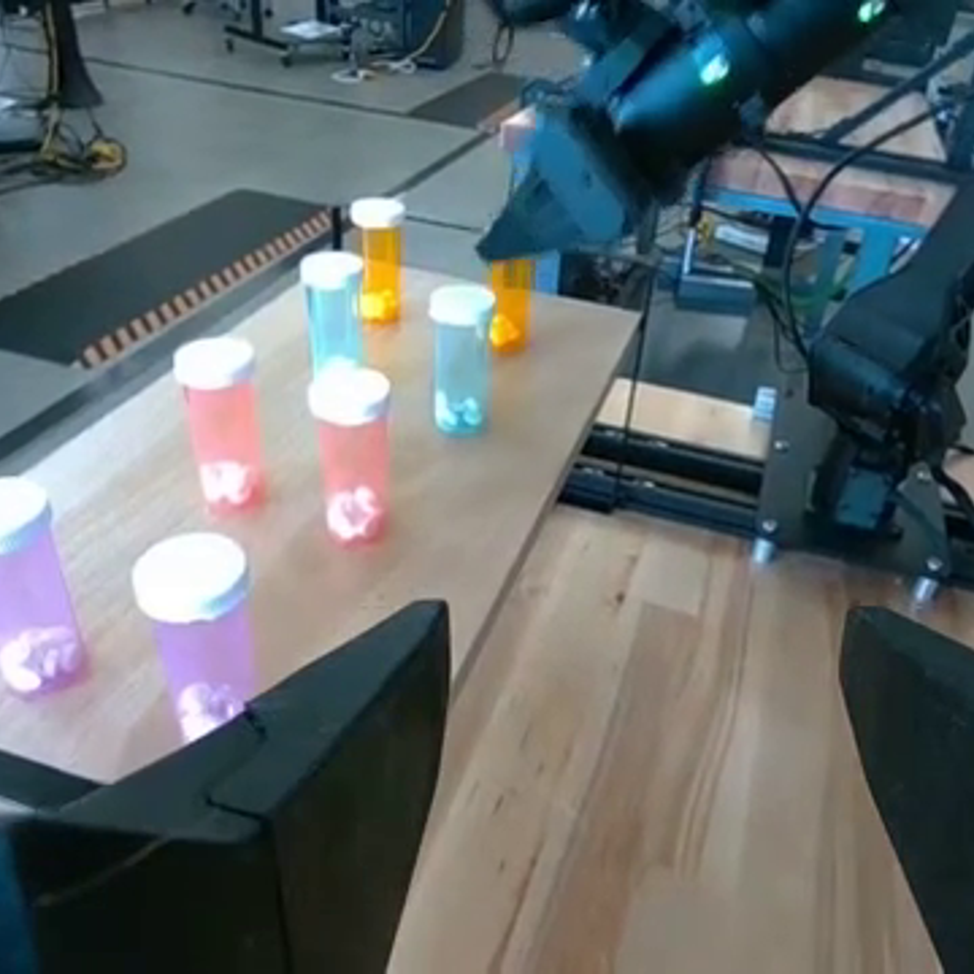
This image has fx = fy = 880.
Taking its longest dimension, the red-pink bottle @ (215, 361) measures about 6.7 cm.
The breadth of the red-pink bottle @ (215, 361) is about 2.3 cm.
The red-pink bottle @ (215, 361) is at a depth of 31.2 cm.
